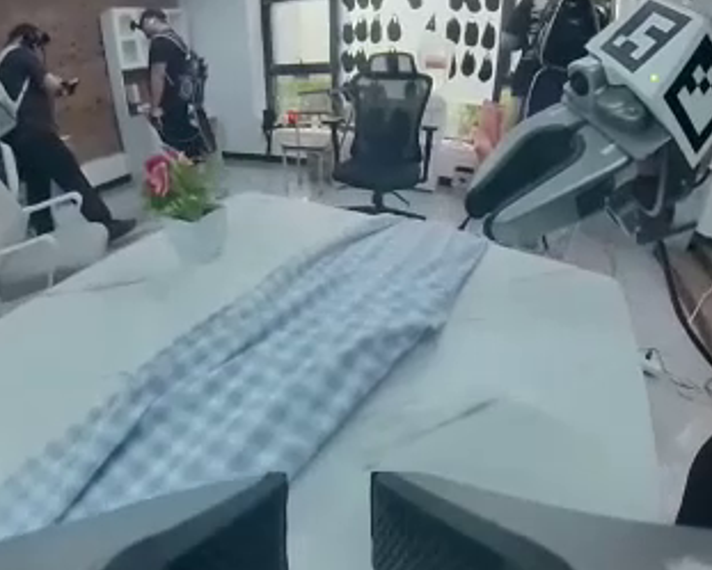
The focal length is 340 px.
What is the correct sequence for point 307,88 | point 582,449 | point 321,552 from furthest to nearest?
point 307,88
point 582,449
point 321,552

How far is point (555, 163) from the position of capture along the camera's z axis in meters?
0.248

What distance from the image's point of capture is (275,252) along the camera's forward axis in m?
0.483

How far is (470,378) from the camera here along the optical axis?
29.7cm

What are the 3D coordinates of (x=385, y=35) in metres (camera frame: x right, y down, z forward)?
(0.344, -2.545, 3.131)

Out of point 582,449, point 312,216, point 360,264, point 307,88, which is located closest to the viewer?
point 582,449

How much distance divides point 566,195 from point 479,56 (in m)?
3.601

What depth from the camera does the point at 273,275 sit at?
42.1cm

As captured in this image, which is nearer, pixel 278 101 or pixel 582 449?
pixel 582 449

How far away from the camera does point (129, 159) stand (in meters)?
3.416

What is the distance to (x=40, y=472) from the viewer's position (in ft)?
0.586

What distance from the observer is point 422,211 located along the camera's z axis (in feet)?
8.989

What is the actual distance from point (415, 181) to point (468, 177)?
1295 millimetres

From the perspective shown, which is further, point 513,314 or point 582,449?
point 513,314

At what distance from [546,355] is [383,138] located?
6.881ft

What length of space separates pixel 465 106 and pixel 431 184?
0.907 metres

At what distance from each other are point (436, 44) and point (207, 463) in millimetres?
3296

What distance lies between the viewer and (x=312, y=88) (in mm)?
3723

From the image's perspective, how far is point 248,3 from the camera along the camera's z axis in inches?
124.23

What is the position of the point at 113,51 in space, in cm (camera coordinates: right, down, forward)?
(-245.5, -249.8, 272.0)

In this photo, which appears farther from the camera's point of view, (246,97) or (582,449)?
(246,97)

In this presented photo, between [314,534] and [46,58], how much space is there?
14.125 ft

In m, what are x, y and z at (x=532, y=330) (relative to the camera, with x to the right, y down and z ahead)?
(0.193, 0.048, 0.357)
